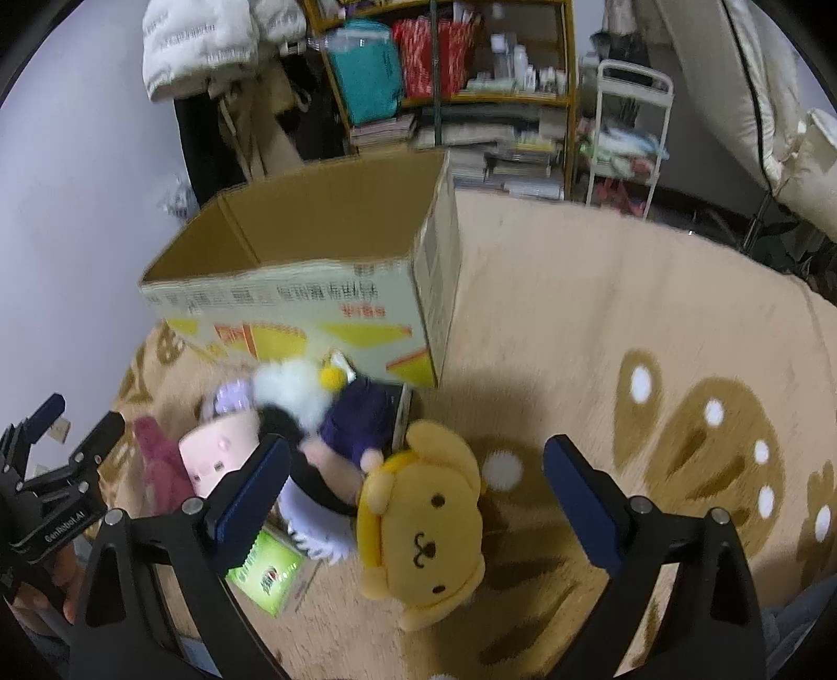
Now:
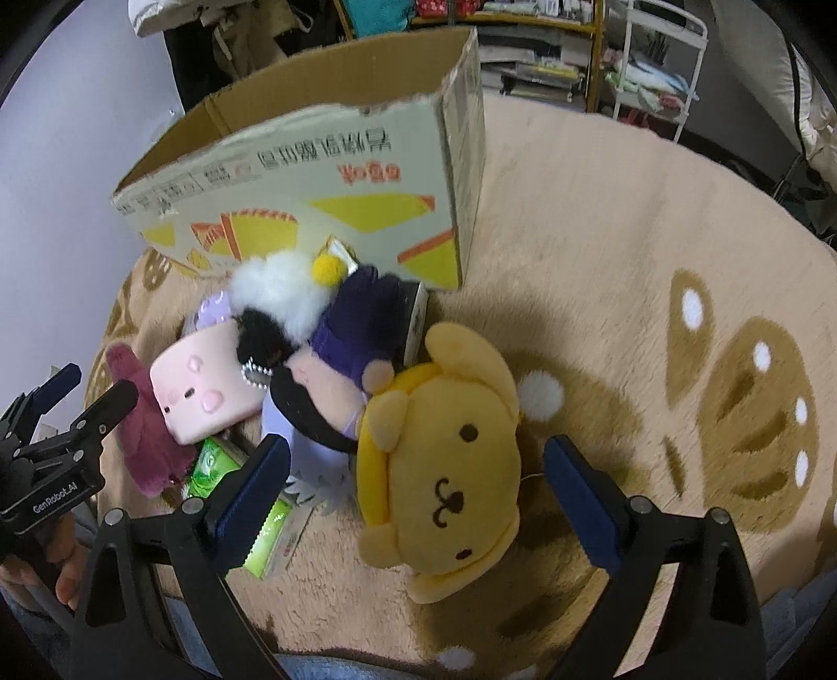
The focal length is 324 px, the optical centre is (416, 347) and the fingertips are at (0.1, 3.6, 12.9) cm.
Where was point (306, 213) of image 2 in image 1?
[313, 331]
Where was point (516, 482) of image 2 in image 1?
[479, 536]
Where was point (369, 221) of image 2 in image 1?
[363, 341]
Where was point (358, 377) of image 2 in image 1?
[357, 461]
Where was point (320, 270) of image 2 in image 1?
[326, 378]
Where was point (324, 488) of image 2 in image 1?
[330, 544]
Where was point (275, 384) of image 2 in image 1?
[292, 464]
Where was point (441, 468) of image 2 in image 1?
[418, 526]
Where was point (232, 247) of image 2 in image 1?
[250, 346]
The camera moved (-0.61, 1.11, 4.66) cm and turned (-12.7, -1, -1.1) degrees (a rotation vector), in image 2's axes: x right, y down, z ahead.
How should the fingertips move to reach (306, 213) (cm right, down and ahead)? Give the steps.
In image 1: (313, 331)
Lens distortion: too large to triangulate
Depth ≈ 13.6 cm
Right of the camera ≈ -5.2 cm
Down from the camera ≈ -6.3 cm
Offset = (right, down, depth) - fingertips = (-5.2, -6.3, 13.6) - (0.1, 3.6, 12.9) = (-5.3, -9.9, 0.7) cm
Between the fingers? no
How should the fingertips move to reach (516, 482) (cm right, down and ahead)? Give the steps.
In image 1: (479, 536)
Lens distortion: large, but it has little effect on this depth
With the camera's turn undone = (479, 536) rotated by (12.7, 1, 1.1) degrees = (476, 451)
Disparity in x = 476 - 516 = -40 px
Pixels from centre = 476 - 416 = 60 px
Depth = (focal length * move right - pixels from centre * move ahead) / disparity = (324 * (-0.61) - 60 * 4.66) / (-40) = (-197.64 - 279.6) / (-40) = -477.24 / (-40) = 11.9 cm
Right of the camera ≈ 4.1 cm
Down from the camera ≈ 5.5 cm
Offset = (right, down, depth) - fingertips = (4.1, 5.5, 11.9) - (0.1, 3.6, 12.9) = (4.0, 1.9, -1.0) cm
Between the fingers? maybe
